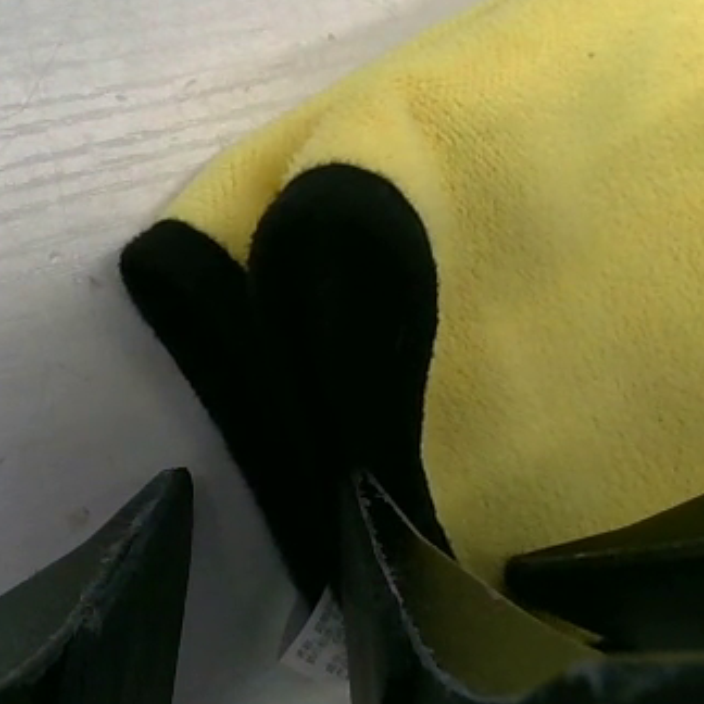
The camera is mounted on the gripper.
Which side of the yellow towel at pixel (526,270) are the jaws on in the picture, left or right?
left
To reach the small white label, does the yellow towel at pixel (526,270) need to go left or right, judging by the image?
left
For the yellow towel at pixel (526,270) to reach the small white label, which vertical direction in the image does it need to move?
down
